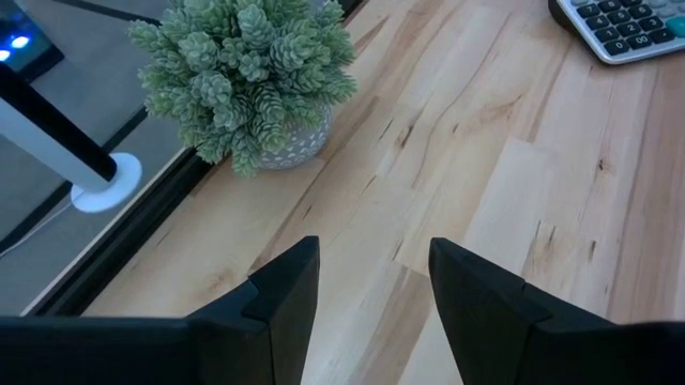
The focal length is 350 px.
<question>Camera's view: is leftward or rightward the way to push the small potted green plant near 243,78 so it ends up touching the calculator near 632,30?</question>
<answer>rightward</answer>
<question>If the small potted green plant near 243,78 is going to bump into the calculator near 632,30 by moving sideways, it has to move which way in the picture, left or right?</question>
<answer>right</answer>
